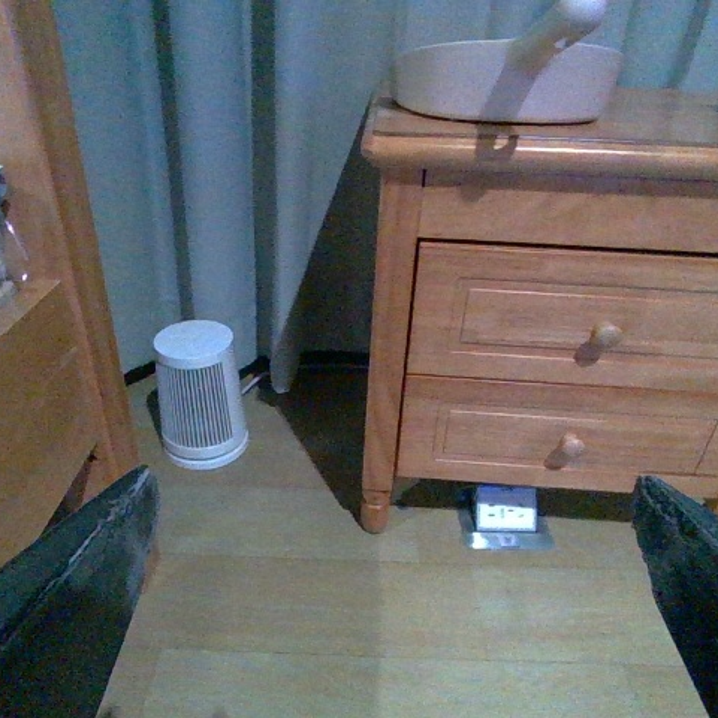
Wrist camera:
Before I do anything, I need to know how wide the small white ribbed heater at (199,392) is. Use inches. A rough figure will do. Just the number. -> 5
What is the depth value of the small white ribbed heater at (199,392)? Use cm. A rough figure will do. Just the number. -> 81
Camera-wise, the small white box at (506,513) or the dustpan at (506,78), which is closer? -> dustpan
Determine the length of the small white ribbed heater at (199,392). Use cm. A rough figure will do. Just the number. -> 21
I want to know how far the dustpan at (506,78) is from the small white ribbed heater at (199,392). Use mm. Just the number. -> 530
